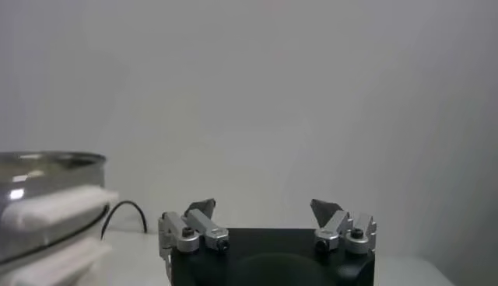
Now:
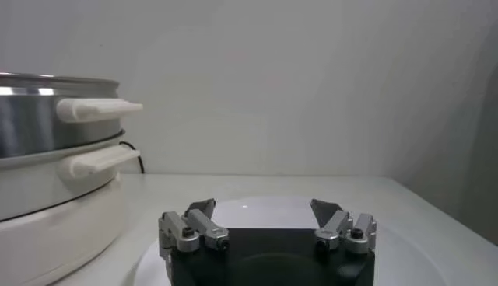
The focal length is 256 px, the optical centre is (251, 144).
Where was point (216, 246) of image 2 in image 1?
on the gripper
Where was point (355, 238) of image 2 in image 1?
on the gripper
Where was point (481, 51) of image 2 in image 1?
out of view
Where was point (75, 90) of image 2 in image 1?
[33, 188]
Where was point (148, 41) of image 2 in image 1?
[158, 98]
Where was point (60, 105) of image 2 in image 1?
[5, 212]
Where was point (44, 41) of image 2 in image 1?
[64, 97]
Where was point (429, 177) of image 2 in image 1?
[482, 264]
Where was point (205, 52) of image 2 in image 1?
[214, 110]
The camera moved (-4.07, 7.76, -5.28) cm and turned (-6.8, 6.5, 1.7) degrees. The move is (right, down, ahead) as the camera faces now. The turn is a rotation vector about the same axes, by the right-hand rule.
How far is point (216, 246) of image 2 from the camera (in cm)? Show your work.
In image 1: it moves with the camera, so can't triangulate
Depth ~ 14.1 cm
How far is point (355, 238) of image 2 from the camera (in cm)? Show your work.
In image 1: it moves with the camera, so can't triangulate
Depth ~ 14.6 cm
